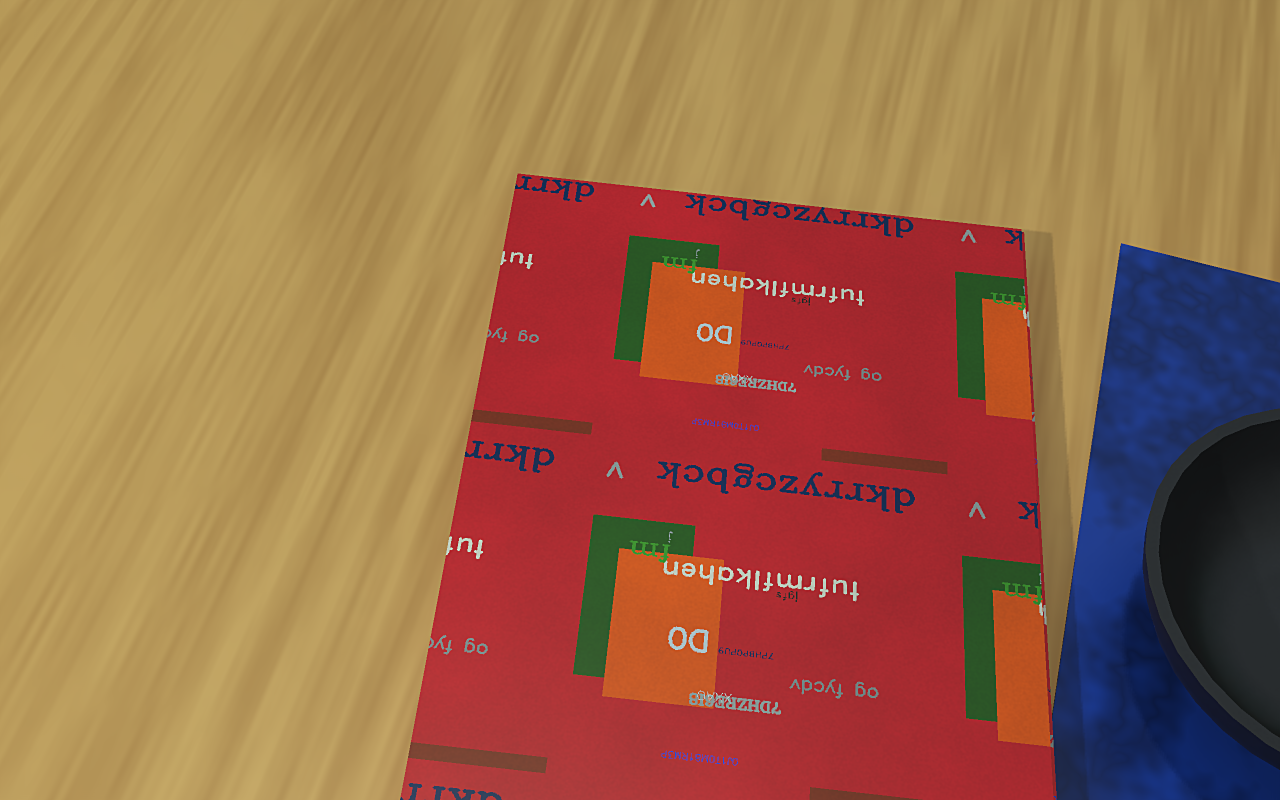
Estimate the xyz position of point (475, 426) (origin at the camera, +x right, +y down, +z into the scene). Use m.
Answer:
(-0.040, 0.007, 0.396)

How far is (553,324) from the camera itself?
41.6 cm

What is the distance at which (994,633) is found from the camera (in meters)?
0.372

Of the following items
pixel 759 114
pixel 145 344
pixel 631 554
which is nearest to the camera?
pixel 631 554

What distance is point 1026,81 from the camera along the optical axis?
493 mm

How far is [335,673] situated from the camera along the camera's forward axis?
0.368 meters

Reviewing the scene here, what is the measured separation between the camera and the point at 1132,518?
0.403 meters

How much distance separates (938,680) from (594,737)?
79 millimetres

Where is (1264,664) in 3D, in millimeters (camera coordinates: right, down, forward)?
(146, 62, 377)

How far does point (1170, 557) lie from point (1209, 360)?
3.04 inches

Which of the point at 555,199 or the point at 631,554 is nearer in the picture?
the point at 631,554

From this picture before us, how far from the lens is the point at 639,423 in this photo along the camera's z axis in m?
0.400

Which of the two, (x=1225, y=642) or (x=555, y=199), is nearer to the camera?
(x=1225, y=642)

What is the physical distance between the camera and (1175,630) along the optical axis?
0.349 meters

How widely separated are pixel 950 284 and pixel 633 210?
8.8 centimetres

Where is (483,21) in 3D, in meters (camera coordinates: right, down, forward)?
(-0.048, -0.116, 0.494)

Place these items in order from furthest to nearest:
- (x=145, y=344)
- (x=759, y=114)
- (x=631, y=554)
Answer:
(x=759, y=114) → (x=145, y=344) → (x=631, y=554)

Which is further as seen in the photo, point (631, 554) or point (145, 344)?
point (145, 344)

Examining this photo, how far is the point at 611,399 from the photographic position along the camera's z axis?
404mm

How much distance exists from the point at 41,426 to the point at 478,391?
0.356ft

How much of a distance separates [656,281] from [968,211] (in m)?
0.098

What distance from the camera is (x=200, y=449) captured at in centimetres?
40.0

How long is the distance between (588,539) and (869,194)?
0.145 m
